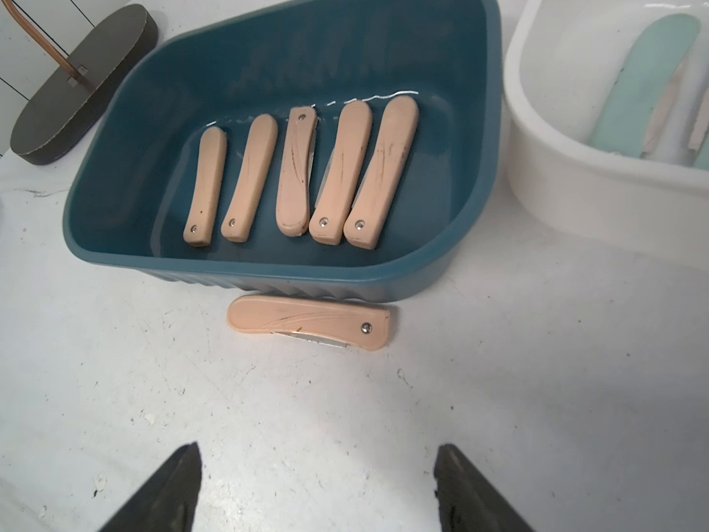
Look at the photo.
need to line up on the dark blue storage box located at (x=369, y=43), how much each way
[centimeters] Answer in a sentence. Move 3.0 cm right and 11.8 cm up to align with the dark blue storage box.
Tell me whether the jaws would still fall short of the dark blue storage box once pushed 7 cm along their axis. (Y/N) Y.
